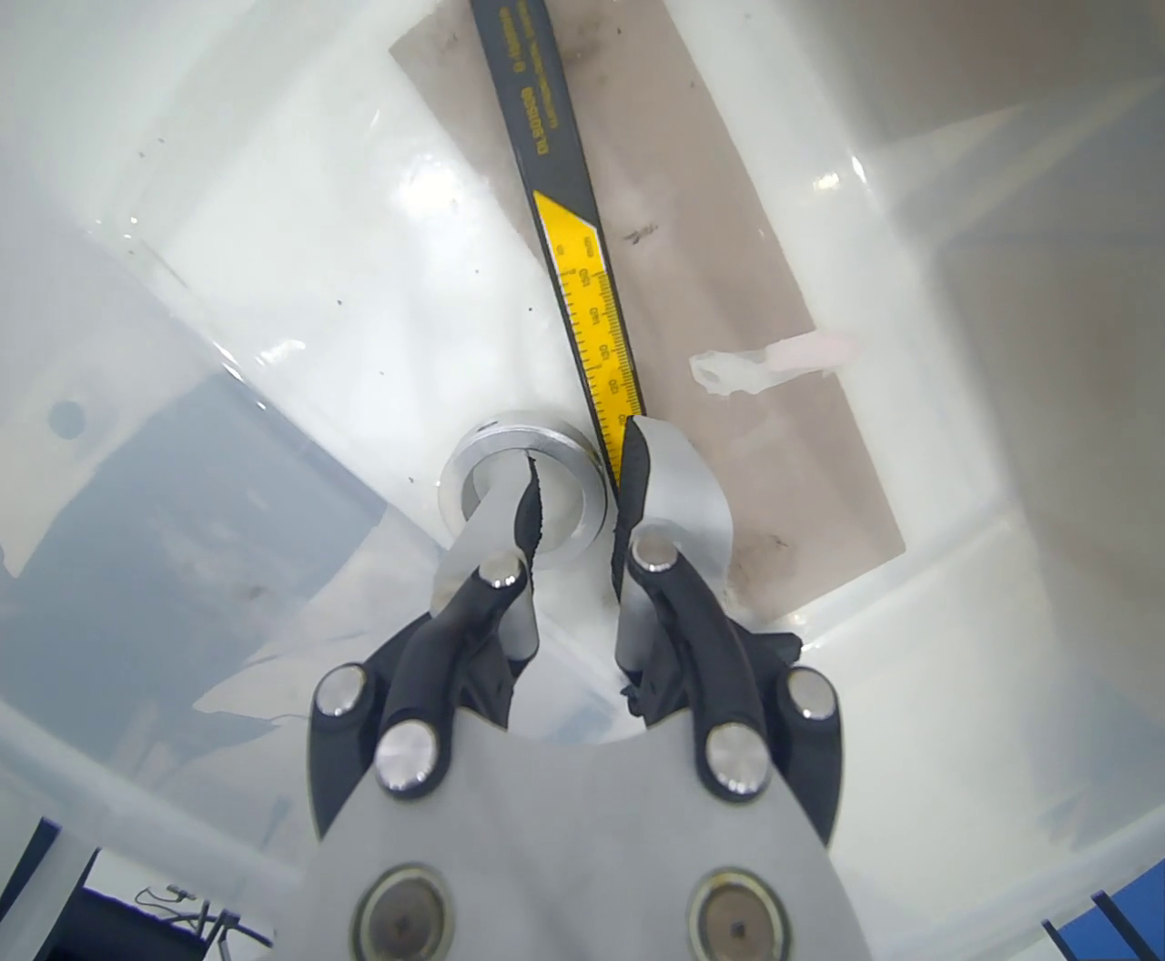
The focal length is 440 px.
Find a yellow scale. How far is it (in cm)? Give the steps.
Position in the image: (596, 325)
Endpoints: (573, 337), (622, 323)
Apparent size = √((622 − 573)² + (337 − 323)²) = 51 px
Real size ≈ 1.4 cm
Depth = focal length × real size / apparent size = 440 × 1.4 / 51 = 12.1 cm
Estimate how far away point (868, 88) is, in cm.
10.0
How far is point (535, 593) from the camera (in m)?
0.159
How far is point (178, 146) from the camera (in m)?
0.101
